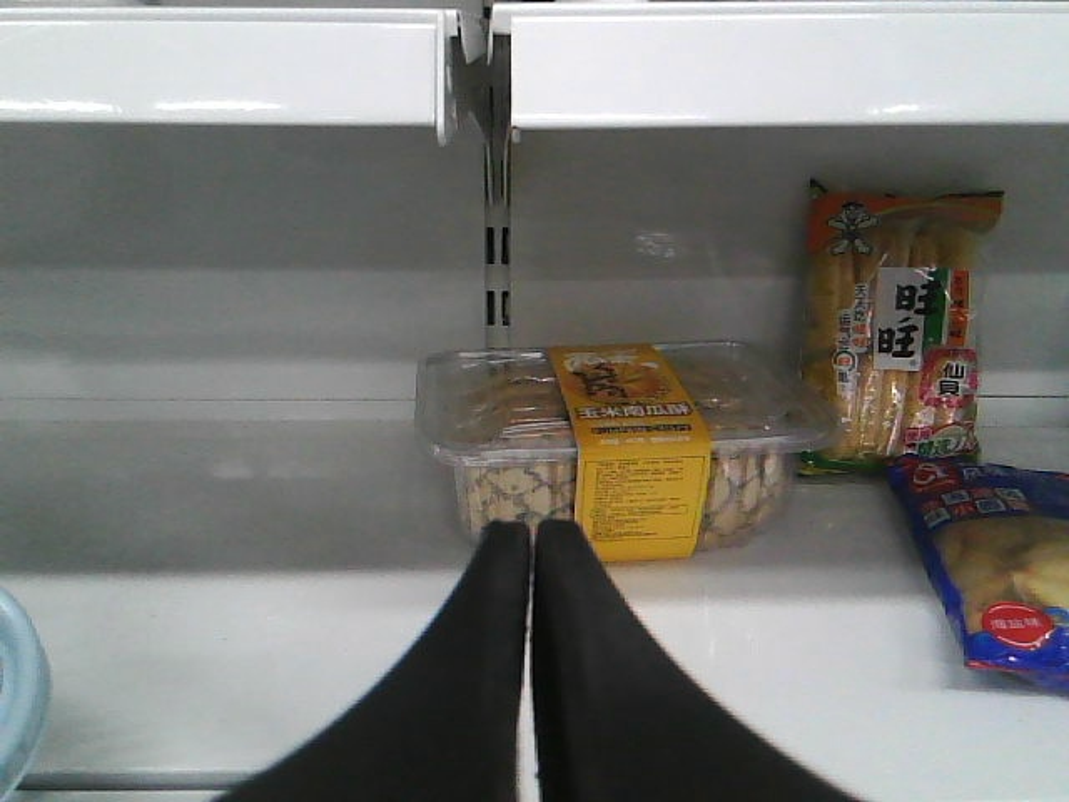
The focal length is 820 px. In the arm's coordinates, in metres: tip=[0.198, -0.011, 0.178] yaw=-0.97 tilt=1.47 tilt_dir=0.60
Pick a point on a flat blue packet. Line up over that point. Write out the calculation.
Flat blue packet: at (994, 570)
Going straight down, the gripper lands: below the image
Gap right in the image ≈ 0.243 m
Gap up in the image ≈ 0.240 m
Image right, in the arm's axes = (cos(yaw), sin(yaw)) = (cos(-0.97), sin(-0.97)) = (0.565, -0.825)
Image up, in the arm's axes = (-sin(yaw), cos(yaw)) = (0.825, 0.565)
Move = gap right · image right + gap up · image up = 0.243 · (0.565, -0.825) + 0.240 · (0.825, 0.565) = (0.335, -0.065) m
New position = tip + move = (0.198, -0.011) + (0.335, -0.065) = (0.533, -0.076) m
Length of the move = √(0.335² + (-0.065)²) = 0.341 m
Lined up to begin with (within 0.02 m)? 0.341 ≥ 0.02, so no
